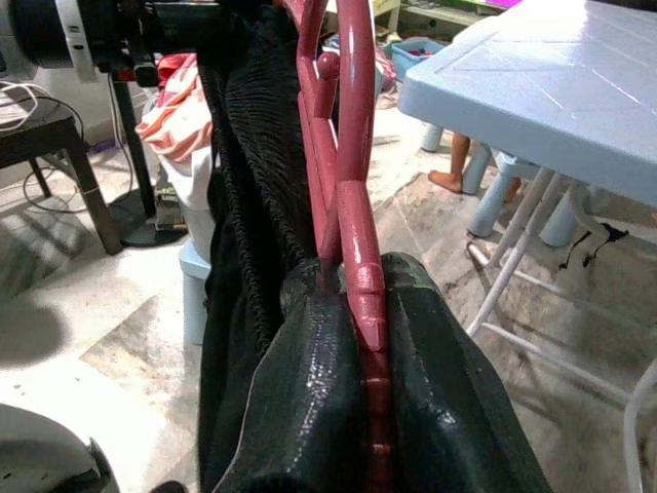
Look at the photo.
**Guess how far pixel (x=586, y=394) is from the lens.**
The image puts pixel (x=586, y=394) at a depth of 96.3 cm.

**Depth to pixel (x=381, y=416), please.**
From the viewpoint of this photo, pixel (x=381, y=416) is 6.3 cm away.

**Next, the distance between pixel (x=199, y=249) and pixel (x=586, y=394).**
Going straight from pixel (x=199, y=249) to pixel (x=586, y=394) covers 93.6 cm.

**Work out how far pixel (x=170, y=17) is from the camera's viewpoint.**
Along the camera's viewing axis, pixel (x=170, y=17) is 25.9 cm out.

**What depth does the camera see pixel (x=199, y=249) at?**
Looking through the camera, pixel (x=199, y=249) is about 81.2 cm away.

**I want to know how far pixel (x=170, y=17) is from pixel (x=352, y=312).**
distance from pixel (x=170, y=17) to pixel (x=352, y=312) is roughly 26.3 cm

